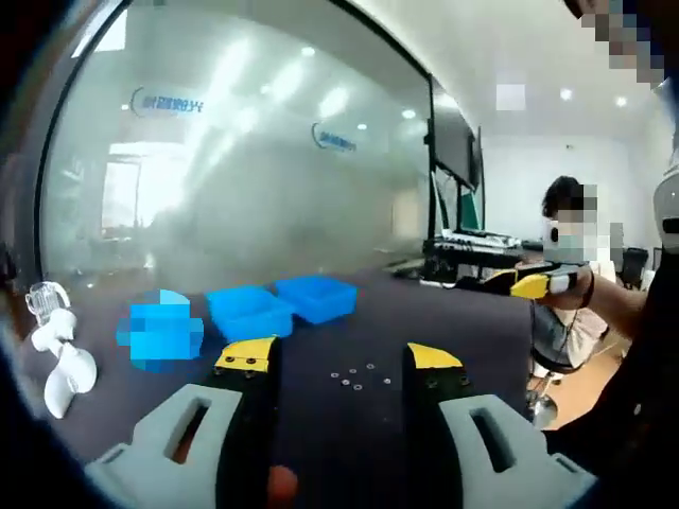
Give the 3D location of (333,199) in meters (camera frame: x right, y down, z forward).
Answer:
(-0.048, -0.176, 0.868)

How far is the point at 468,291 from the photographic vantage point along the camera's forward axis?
0.600 metres

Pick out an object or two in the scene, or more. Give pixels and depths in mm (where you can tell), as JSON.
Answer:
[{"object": "clear glass cup", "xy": [45, 302]}, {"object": "dark table", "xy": [456, 318], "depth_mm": 414}, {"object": "frosted glass wall", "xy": [244, 170]}]

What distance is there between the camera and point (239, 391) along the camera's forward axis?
2.40 inches

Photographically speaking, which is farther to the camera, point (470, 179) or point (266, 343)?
point (470, 179)

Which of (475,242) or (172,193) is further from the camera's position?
(475,242)

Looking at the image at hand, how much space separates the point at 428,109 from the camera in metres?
1.488

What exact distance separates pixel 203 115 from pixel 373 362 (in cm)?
71.3

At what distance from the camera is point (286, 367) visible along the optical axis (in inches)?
10.27

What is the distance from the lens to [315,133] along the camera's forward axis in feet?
2.507

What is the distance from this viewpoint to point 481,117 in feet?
7.345

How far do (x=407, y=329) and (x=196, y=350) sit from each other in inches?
14.01

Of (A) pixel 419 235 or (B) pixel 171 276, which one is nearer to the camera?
(B) pixel 171 276

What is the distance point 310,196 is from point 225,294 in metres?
0.483

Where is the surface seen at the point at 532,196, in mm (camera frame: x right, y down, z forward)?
(2854, -740, 2522)

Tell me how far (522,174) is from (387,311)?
3.636m

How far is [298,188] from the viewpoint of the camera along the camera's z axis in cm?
74.5

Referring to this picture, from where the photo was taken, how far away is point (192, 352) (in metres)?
0.238
